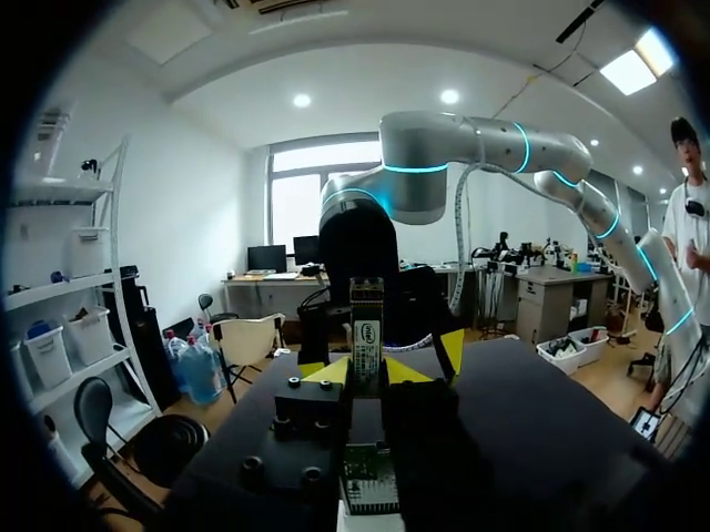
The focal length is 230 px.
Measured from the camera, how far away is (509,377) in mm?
390

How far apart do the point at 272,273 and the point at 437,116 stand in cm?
286.2

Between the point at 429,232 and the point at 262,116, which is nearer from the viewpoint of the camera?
the point at 262,116

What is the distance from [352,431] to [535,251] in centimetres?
212.2

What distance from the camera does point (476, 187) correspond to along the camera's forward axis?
8.817 ft

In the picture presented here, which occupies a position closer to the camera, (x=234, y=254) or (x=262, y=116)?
(x=262, y=116)

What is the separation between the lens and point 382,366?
114mm

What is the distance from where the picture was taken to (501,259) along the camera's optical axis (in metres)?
1.892

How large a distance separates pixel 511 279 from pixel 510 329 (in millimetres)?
630

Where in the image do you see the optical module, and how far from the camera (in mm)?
(365, 331), 118 mm

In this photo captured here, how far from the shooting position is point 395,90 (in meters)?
1.751

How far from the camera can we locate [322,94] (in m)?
1.789

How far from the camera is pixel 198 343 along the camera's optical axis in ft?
4.334

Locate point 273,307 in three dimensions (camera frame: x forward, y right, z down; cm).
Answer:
(305.4, -128.9, 51.1)

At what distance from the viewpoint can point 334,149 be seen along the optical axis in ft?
9.528

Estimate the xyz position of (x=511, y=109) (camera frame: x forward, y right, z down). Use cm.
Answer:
(169.8, 158.6, -176.0)

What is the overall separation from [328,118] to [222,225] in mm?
1834
